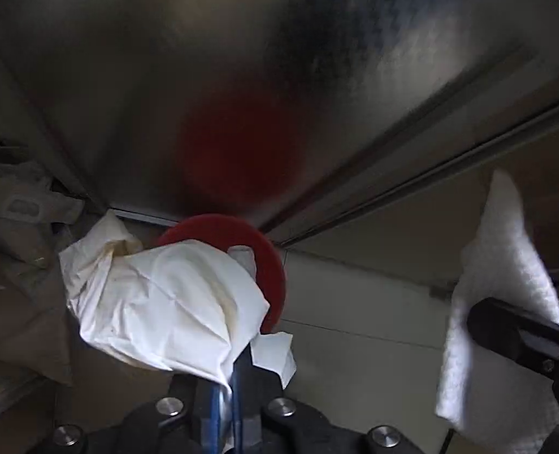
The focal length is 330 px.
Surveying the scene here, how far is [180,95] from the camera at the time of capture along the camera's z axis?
226 mm

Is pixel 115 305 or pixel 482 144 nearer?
pixel 115 305

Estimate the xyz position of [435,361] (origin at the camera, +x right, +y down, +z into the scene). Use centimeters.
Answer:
(47.2, 37.4, 84.1)

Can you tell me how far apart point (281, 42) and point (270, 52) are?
0.47 inches

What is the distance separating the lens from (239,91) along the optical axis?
8.64 inches

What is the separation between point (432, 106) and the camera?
0.20m

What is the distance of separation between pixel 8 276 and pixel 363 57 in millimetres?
558

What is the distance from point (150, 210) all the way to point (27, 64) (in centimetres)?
40.1

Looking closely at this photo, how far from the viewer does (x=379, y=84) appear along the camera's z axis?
0.19 metres

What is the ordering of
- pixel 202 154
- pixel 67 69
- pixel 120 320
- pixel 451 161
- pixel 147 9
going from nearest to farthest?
1. pixel 120 320
2. pixel 147 9
3. pixel 67 69
4. pixel 451 161
5. pixel 202 154

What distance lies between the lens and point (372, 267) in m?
0.75

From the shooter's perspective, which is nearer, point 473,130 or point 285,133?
point 473,130

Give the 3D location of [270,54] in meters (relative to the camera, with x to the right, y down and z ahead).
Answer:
(-0.002, -0.102, 0.179)

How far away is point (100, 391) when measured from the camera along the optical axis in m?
0.57

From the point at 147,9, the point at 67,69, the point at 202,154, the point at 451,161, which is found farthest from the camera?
the point at 202,154

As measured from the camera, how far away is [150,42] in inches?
6.65

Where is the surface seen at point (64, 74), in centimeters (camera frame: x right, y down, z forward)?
(-15.3, -12.0, 19.1)

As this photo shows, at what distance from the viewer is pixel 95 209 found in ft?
1.77

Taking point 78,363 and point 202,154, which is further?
point 78,363

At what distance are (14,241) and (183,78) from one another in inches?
15.32

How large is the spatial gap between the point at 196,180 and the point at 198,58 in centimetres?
22.5

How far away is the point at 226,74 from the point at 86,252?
147 mm

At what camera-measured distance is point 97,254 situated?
4.34 inches
